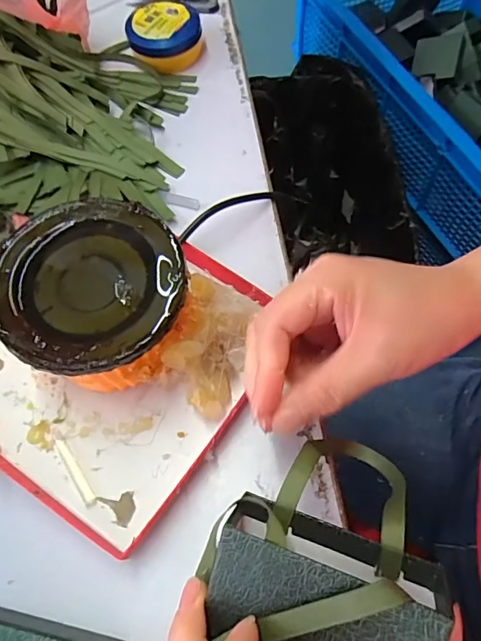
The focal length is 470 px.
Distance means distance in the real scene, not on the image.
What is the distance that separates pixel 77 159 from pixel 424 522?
449 mm

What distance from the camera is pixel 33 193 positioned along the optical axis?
418 mm

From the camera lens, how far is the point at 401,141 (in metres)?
0.882

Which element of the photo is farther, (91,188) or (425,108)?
(425,108)

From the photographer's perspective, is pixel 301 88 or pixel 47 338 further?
pixel 301 88

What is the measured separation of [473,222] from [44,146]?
2.180 feet

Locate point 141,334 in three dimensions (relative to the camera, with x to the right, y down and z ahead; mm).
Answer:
(-56, 8, 268)

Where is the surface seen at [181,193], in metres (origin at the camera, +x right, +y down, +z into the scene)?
(-0.051, -0.108, 0.411)

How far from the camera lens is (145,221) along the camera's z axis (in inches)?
11.91

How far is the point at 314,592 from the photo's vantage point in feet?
0.594

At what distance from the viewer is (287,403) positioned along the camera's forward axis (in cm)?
22.8

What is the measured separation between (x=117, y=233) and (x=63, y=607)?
0.229m

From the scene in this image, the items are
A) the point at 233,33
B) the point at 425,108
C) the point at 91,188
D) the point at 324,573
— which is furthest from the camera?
the point at 425,108

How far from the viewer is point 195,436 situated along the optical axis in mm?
316

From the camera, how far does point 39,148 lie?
42.3cm

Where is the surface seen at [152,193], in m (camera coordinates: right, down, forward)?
(-0.074, -0.107, 0.405)

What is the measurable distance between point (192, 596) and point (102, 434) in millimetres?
145

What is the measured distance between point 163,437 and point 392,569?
0.166 meters

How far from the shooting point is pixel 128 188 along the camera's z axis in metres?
0.404

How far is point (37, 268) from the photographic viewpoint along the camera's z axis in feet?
0.967

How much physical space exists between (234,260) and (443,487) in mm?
278

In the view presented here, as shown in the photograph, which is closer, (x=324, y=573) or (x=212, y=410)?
(x=324, y=573)

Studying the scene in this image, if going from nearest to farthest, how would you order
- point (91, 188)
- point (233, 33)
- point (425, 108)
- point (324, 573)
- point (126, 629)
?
point (324, 573) < point (126, 629) < point (91, 188) < point (233, 33) < point (425, 108)
